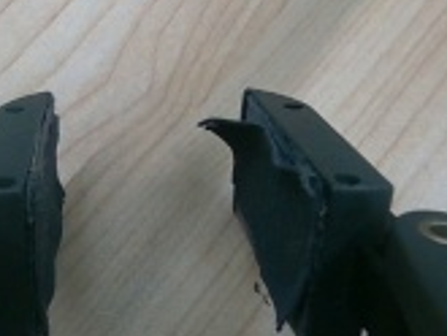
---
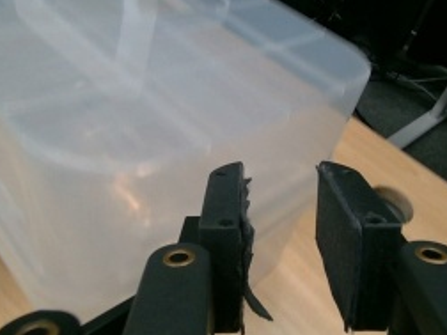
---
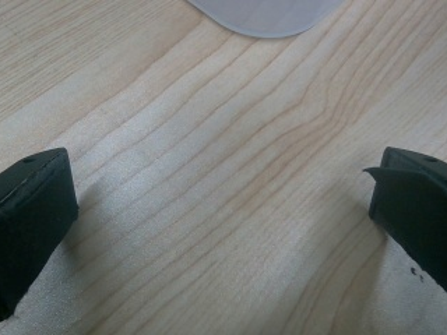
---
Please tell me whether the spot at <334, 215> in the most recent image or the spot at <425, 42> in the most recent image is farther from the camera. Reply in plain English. That would be the spot at <425, 42> in the most recent image.
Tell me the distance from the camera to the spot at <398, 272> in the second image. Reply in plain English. Maybe 6.8 centimetres.
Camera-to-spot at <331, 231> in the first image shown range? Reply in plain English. About 7.8 centimetres from the camera.
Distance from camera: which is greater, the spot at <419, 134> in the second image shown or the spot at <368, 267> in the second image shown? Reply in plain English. The spot at <419, 134> in the second image shown is deeper.
